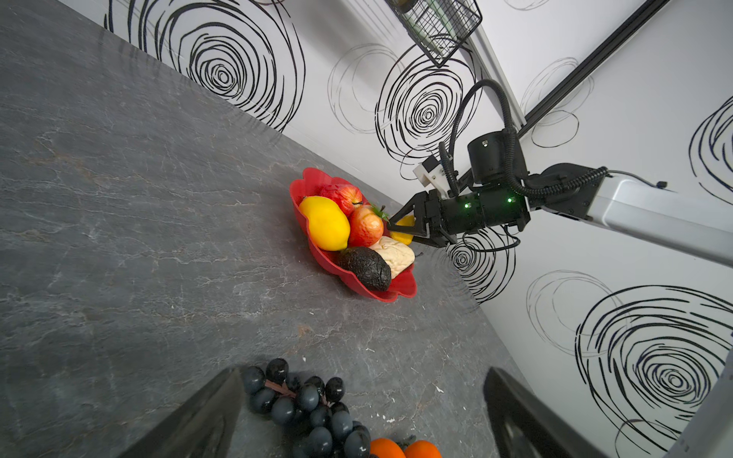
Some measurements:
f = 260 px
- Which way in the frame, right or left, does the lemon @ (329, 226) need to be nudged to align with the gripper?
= right
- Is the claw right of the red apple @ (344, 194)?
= Yes.
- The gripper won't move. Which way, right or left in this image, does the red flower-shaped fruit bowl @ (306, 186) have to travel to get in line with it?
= right
